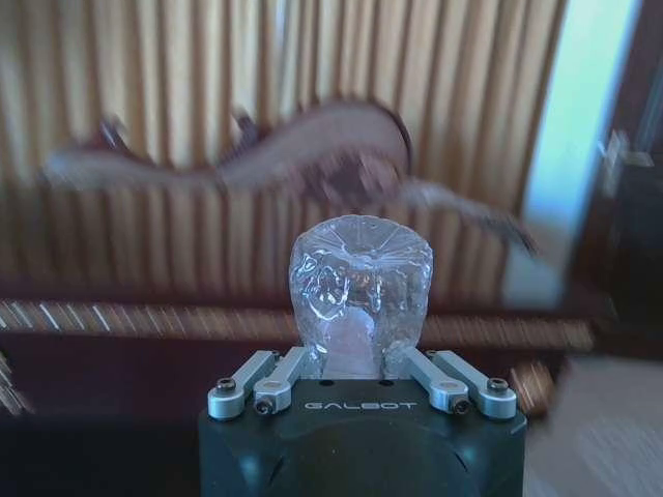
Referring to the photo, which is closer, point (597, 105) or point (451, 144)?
point (597, 105)

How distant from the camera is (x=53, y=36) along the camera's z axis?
2.12 metres

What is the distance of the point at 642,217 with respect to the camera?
5.541 feet

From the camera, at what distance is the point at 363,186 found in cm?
166.3

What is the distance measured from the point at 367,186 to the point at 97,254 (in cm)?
180.6

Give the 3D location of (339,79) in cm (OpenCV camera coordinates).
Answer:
(7.3, -100.6, 236.3)

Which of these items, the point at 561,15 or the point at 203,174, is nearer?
the point at 203,174

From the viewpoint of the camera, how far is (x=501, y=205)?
101.81 inches

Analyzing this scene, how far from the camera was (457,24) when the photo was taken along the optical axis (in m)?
2.32

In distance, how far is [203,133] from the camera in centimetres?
233.7

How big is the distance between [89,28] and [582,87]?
2477 mm

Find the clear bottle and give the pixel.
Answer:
(358, 290)

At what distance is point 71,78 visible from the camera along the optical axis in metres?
2.19

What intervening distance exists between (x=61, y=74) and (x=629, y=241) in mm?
2930

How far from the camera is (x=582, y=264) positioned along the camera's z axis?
5.872 ft

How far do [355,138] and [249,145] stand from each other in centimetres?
49.3

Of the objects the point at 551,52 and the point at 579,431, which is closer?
the point at 579,431

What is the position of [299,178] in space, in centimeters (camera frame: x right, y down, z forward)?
(-11.0, -29.8, 166.5)
